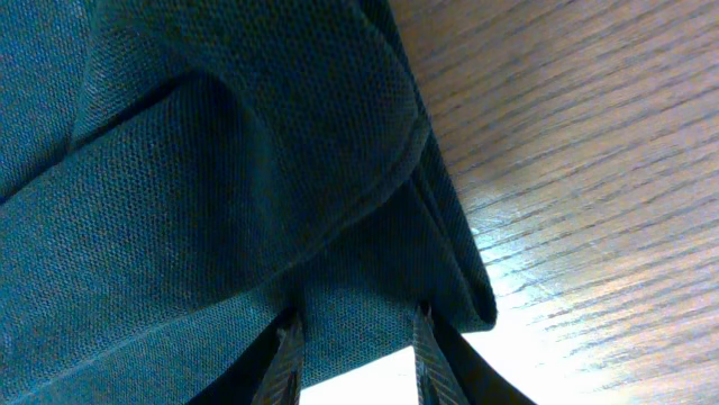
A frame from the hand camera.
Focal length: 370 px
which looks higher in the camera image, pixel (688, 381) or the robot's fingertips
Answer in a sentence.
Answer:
The robot's fingertips are higher in the camera image.
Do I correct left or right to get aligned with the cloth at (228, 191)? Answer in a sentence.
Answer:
Relative to my fingers, the cloth at (228, 191) is on my left.
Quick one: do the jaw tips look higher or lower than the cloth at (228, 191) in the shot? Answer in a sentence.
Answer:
The jaw tips are lower in the shot.
